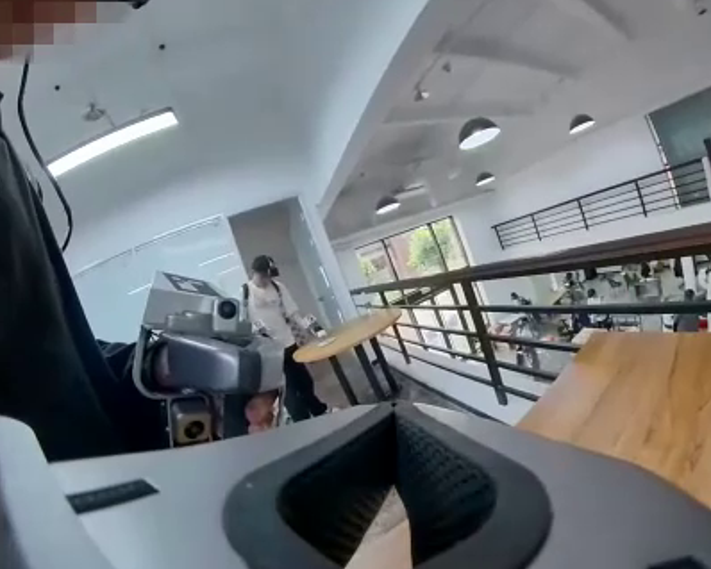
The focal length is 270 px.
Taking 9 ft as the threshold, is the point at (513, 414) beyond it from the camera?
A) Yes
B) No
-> B
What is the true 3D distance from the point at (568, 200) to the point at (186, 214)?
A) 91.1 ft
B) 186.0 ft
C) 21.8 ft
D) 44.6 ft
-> C
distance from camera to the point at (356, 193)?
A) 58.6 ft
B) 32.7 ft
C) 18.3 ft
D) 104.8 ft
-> C
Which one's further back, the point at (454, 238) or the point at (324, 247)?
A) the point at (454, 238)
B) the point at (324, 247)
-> A
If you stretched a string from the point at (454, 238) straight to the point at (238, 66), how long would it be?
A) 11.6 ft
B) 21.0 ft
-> B
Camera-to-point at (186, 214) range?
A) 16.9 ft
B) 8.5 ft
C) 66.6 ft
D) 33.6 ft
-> B
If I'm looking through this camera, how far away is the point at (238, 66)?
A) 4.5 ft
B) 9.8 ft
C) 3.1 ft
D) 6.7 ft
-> D
